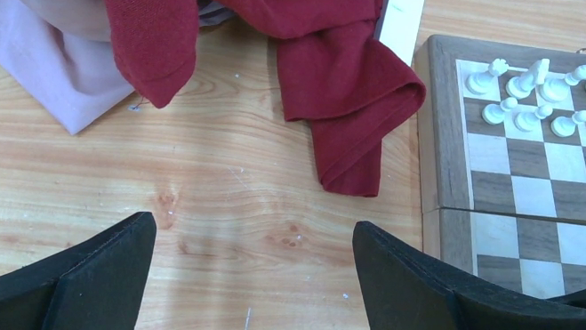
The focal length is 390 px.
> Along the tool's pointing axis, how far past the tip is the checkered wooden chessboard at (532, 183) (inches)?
3.7
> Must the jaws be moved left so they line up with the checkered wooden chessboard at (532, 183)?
No
